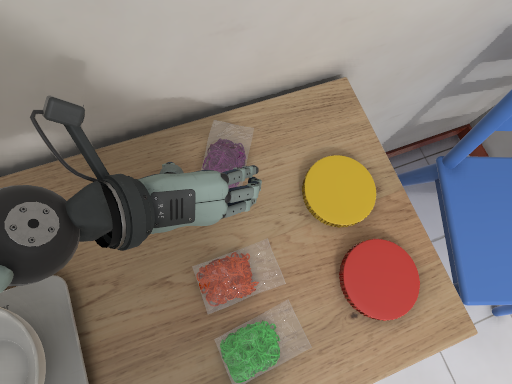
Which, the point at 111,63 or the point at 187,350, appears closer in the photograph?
the point at 111,63

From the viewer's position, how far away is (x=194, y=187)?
30.5 cm

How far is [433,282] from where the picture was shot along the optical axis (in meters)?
0.455

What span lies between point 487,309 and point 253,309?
111.0cm

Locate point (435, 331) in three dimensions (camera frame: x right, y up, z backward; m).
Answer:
(0.236, -0.184, -0.437)

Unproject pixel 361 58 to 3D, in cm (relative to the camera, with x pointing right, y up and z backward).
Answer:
(17.1, 21.6, -53.6)

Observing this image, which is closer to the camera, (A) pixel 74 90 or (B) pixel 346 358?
(A) pixel 74 90

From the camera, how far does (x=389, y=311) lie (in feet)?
1.388

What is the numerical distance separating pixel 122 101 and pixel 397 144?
1015 millimetres

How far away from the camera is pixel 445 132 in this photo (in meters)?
1.263

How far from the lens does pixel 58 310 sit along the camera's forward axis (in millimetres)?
393

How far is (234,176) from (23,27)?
22.4cm

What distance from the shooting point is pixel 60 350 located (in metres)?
0.381

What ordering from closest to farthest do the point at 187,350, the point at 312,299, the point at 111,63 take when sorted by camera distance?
the point at 111,63
the point at 187,350
the point at 312,299

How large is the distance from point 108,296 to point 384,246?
36.6 centimetres

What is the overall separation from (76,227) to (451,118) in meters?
1.205

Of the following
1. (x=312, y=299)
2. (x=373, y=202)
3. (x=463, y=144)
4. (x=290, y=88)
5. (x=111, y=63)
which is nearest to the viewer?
(x=111, y=63)

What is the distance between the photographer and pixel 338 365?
0.416 m

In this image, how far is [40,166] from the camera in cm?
46.1

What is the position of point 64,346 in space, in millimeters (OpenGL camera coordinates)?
(-221, -178, -383)

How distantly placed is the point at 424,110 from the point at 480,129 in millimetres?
236

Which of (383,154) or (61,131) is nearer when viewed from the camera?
(61,131)

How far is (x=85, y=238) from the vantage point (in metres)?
0.272
